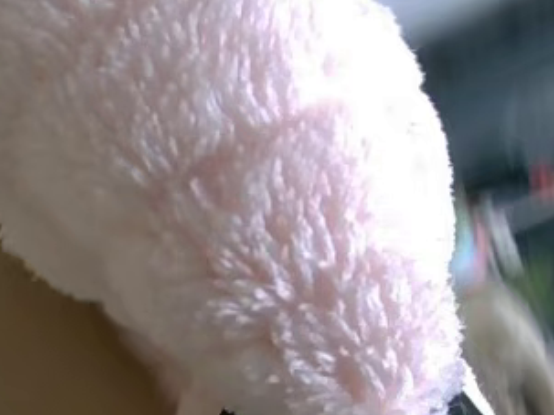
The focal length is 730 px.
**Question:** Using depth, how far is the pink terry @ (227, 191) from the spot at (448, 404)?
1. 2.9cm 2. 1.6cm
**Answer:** 1. 2.9cm

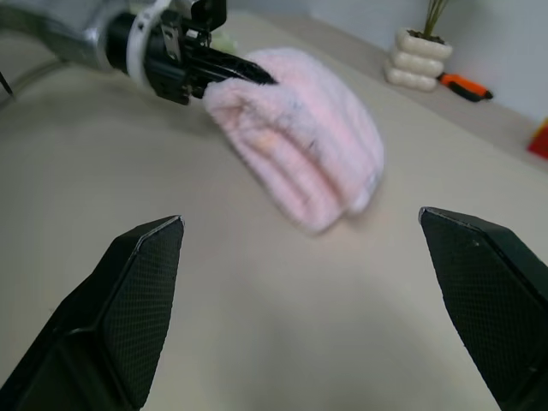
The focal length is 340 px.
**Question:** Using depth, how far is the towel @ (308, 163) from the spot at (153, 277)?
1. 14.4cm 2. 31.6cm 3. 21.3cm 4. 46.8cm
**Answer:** 3. 21.3cm

